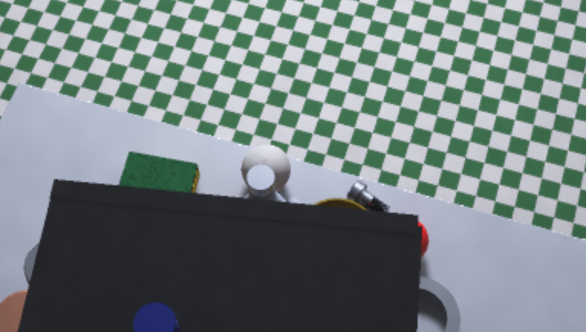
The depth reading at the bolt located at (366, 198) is 1110 mm.
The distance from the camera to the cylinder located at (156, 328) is 558 mm.
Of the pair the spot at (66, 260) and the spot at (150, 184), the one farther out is the spot at (150, 184).
